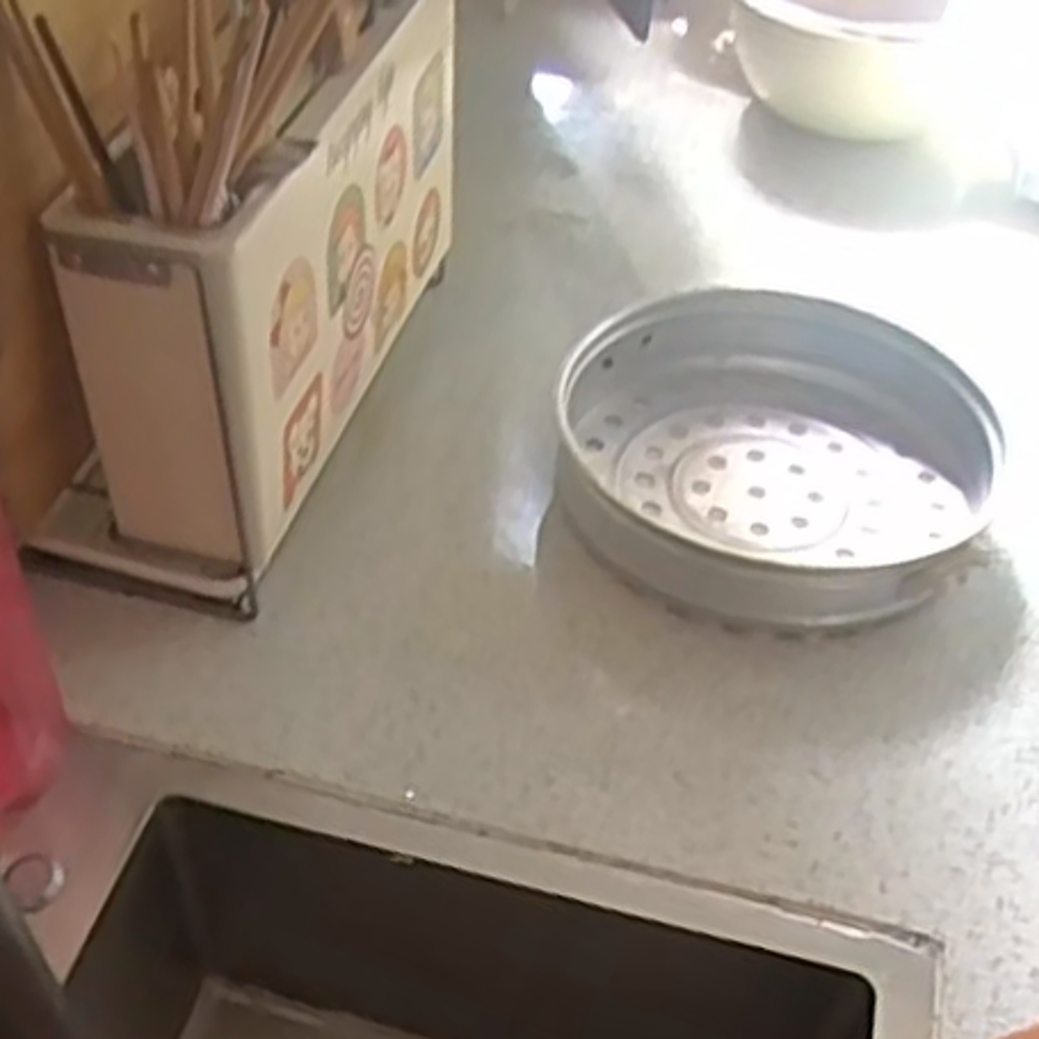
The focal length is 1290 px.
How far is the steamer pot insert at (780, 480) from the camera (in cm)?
77.1
